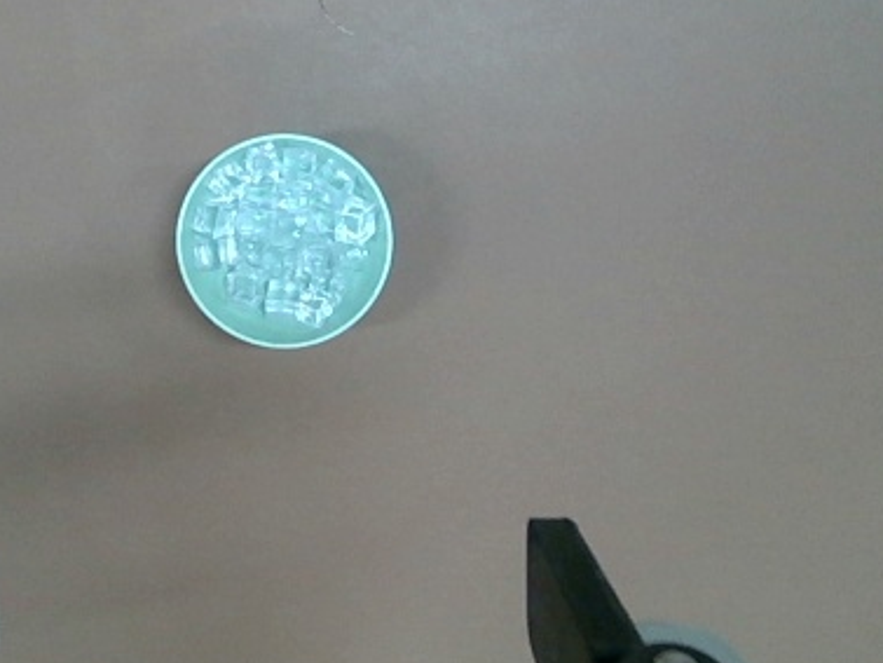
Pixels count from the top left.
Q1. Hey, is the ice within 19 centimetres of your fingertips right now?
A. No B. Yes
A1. A.

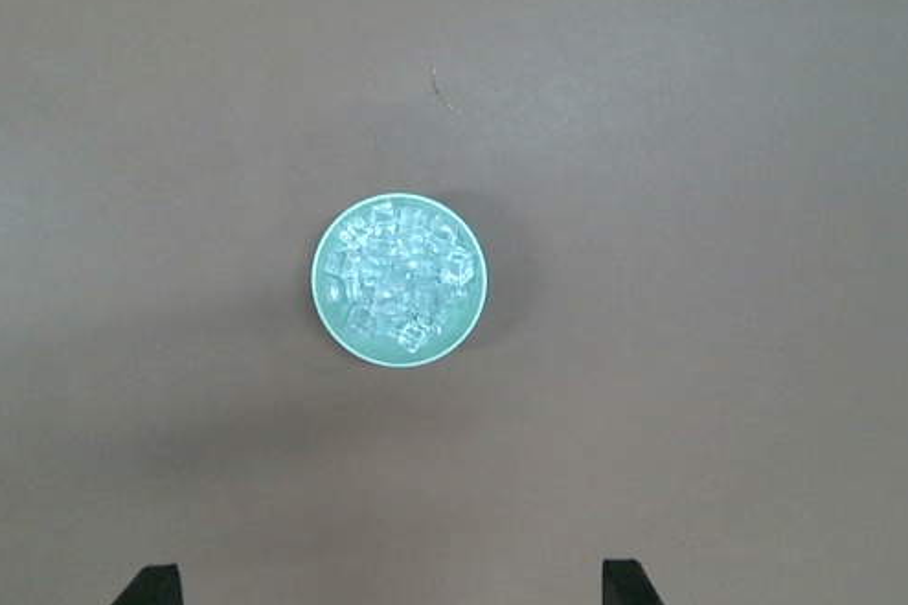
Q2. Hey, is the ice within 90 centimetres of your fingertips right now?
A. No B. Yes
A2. B.

